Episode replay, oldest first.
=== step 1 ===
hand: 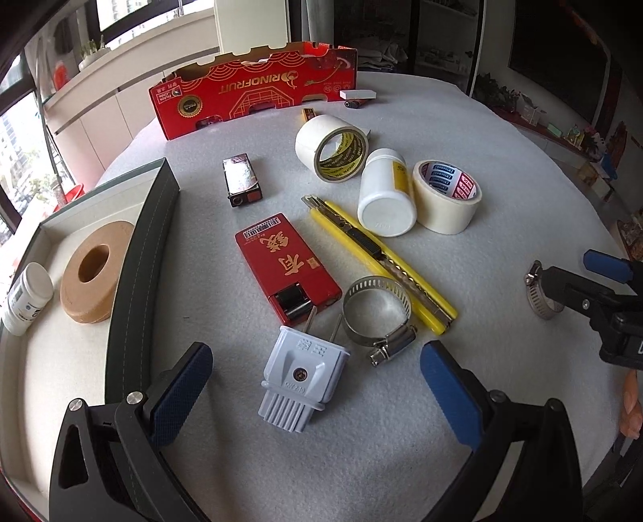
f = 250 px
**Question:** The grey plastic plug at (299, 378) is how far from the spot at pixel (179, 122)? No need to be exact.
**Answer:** 34 centimetres

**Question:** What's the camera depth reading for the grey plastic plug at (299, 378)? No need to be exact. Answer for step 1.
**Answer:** 9 centimetres

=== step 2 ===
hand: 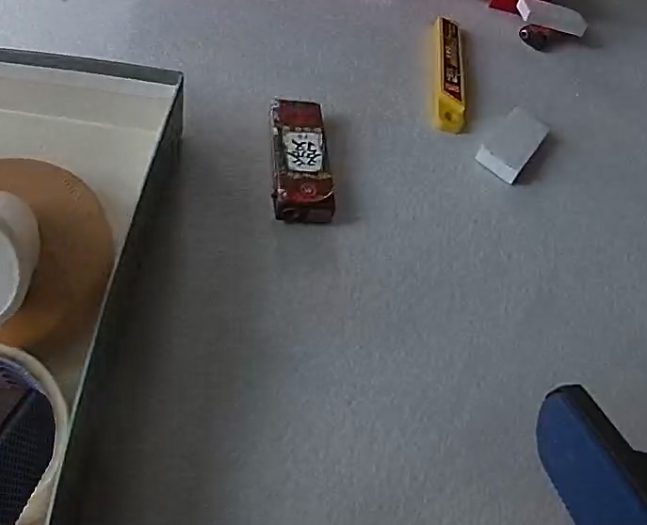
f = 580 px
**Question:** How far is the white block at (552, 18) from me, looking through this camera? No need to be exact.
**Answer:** 35 centimetres

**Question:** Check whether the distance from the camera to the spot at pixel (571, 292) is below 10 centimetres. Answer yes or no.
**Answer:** no

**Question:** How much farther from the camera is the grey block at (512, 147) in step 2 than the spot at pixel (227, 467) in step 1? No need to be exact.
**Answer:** 20 centimetres

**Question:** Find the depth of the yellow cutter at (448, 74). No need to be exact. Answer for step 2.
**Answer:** 30 centimetres

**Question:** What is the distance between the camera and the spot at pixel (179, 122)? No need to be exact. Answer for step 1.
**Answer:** 25 centimetres

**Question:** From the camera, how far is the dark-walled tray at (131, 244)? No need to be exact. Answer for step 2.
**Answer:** 18 centimetres

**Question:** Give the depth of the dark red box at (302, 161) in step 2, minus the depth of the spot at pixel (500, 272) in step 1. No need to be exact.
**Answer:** 11 centimetres

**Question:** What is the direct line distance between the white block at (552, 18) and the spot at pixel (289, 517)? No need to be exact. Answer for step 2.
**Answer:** 35 centimetres

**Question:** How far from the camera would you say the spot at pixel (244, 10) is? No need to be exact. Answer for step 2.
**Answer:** 31 centimetres

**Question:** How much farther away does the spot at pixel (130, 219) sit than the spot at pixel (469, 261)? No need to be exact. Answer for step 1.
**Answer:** 3 centimetres

